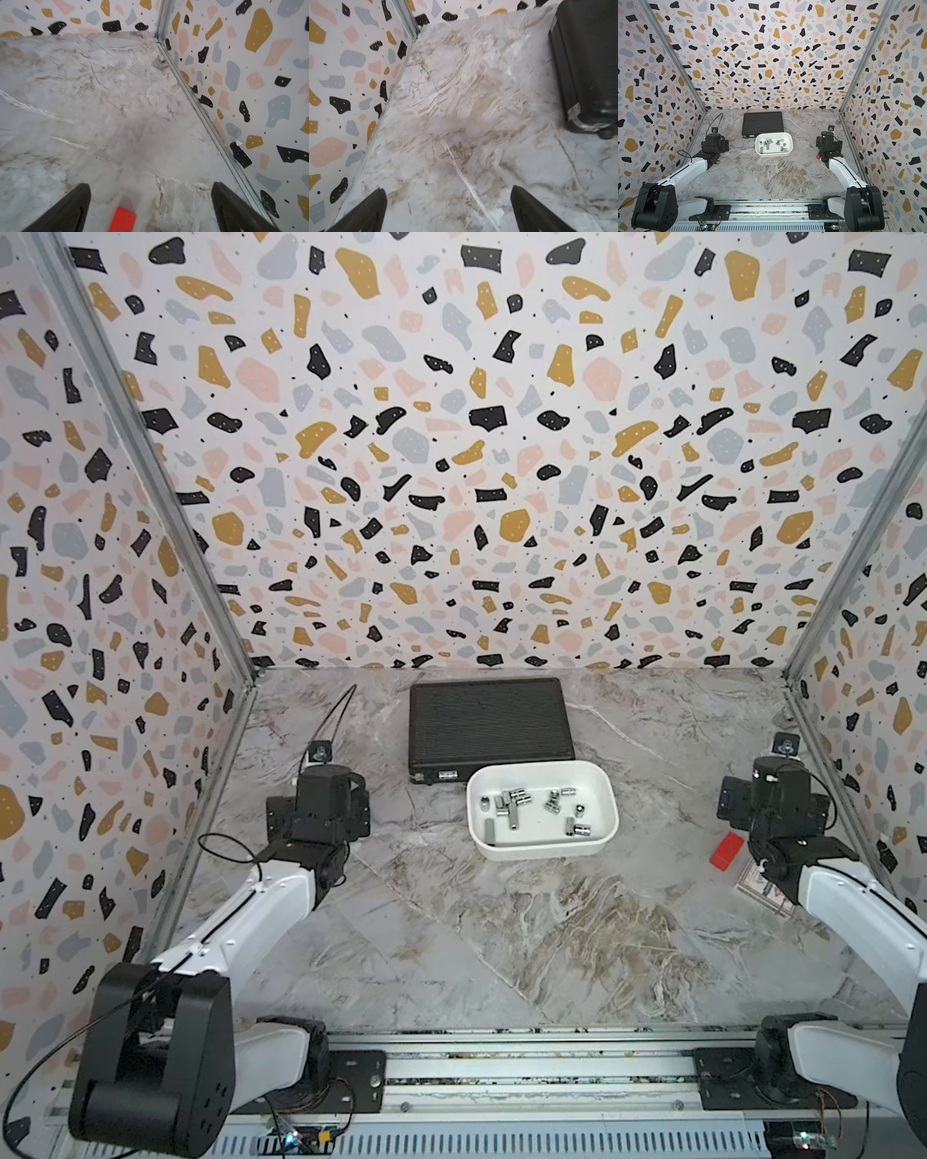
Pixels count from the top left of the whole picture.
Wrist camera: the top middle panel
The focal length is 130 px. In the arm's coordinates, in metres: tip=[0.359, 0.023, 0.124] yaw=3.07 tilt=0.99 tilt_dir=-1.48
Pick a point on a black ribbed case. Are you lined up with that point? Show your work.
Black ribbed case: pixel (597, 66)
Going straight down, the gripper lands at: (467, 195)
Error right in the image: about 0.172 m
Error up in the image: about 0.125 m
Image right, in the arm's axes = (cos(yaw), sin(yaw)) = (cos(3.07), sin(3.07)) = (-0.997, 0.072)
Image up, in the arm's axes = (-sin(yaw), cos(yaw)) = (-0.072, -0.997)
Move = error right * image right + error up * image up = 0.172 * (-0.997, 0.072) + 0.125 * (-0.072, -0.997) = (-0.180, -0.112) m
Goal = tip + move = (0.359, 0.023) + (-0.180, -0.112) = (0.179, -0.089) m
Length of the move = sqrt((-0.180)^2 + (-0.112)^2) = 0.212 m
Lined up (within 0.02 m)? 0.212 >= 0.02, so no
